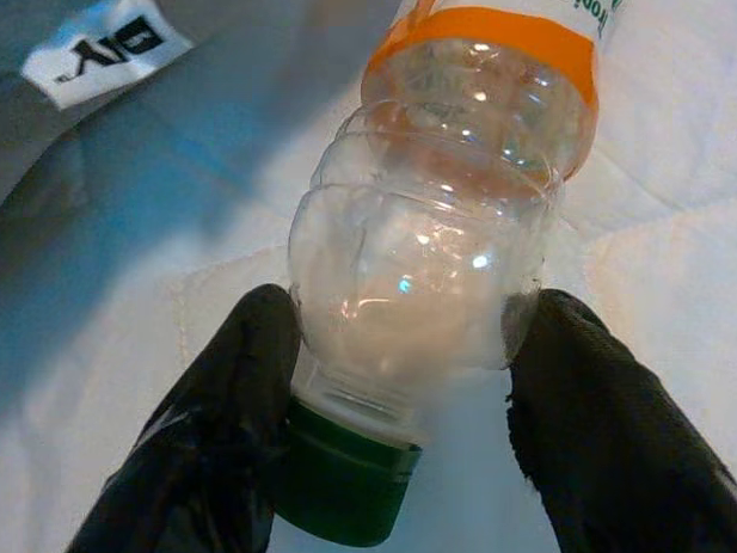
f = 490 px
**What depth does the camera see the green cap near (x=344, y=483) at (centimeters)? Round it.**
8 centimeters

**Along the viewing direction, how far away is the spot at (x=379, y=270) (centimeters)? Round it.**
8 centimeters

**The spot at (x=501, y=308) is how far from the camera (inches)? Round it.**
3 inches

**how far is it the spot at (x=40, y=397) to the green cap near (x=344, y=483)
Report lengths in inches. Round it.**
3 inches

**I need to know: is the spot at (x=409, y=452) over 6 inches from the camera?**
nope

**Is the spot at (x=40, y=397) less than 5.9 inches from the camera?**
yep

